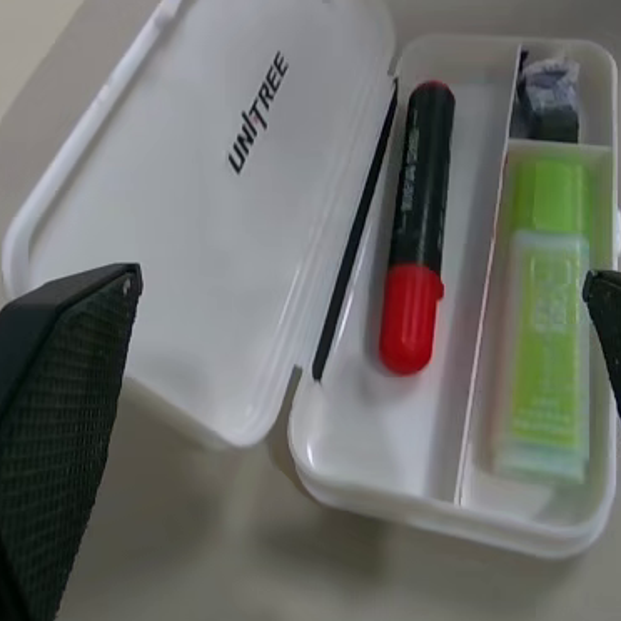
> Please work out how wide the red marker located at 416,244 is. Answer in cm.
I'd say 1.7 centimetres.
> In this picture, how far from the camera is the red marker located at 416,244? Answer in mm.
The red marker located at 416,244 sits about 210 millimetres away.
